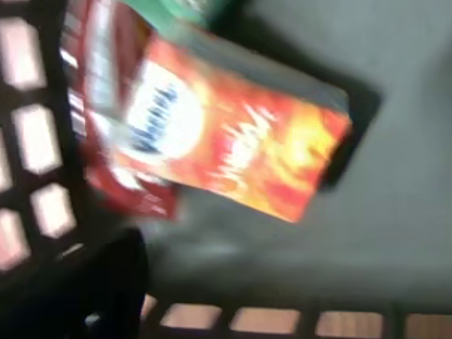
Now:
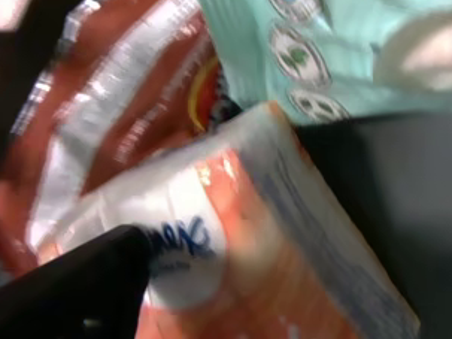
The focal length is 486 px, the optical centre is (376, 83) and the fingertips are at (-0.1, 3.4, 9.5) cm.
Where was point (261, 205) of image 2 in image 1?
[190, 57]
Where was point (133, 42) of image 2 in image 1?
[96, 37]
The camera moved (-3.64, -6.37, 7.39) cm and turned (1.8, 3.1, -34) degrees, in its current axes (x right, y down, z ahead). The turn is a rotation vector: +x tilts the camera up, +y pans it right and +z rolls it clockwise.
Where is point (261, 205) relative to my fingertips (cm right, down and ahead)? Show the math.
In image 1: (190, 57)
Lens distortion: small
Corrected for the turn = (190, 57) rotated by (-1.8, -3.1, 34) degrees = (205, -38)
Shift in y = -38 - 205 = -243 px
Pixels from centre = -38 - 83 = -121 px
Depth = (focal length · move down - pixels from centre · move ahead) / shift = (486 · (-6.37) - (-121) · 7.39) / (-243) = (-3095.82 - (-894.19)) / (-243) = -2201.63 / (-243) = 9.1 cm
Right of the camera = (x - centre x) · depth / focal length = (261 - 376) · 9.1 / 486 = -2.2 cm
Down from the camera = (y - centre y) · depth / focal length = (205 - 83) · 9.1 / 486 = 2.3 cm
From the fingertips = (right, down, depth) - fingertips = (-2.2, 2.3, 9.1) - (-0.1, 3.4, 9.5) = (-2.1, -1.1, -0.4) cm
Would closing now pinch that exact spot? maybe
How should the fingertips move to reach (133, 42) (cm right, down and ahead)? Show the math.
In image 1: (96, 37)
Lens distortion: small
Corrected for the turn = (96, 37) rotated by (-1.8, -3.1, 34) degrees = (136, -109)
Shift in y = -109 - 42 = -151 px
Pixels from centre = -109 - 83 = -192 px
Depth = (focal length · move down - pixels from centre · move ahead) / shift = (486 · (-6.37) - (-192) · 7.39) / (-151) = (-3095.82 - (-1418.88)) / (-151) = -1676.94 / (-151) = 11.1 cm
Right of the camera = (x - centre x) · depth / focal length = (133 - 376) · 11.1 / 486 = -5.5 cm
Down from the camera = (y - centre y) · depth / focal length = (42 - 83) · 11.1 / 486 = -0.9 cm
From the fingertips = (right, down, depth) - fingertips = (-5.5, -0.9, 11.1) - (-0.1, 3.4, 9.5) = (-5.4, -4.3, 1.6) cm
Would closing now pinch that exact spot? no
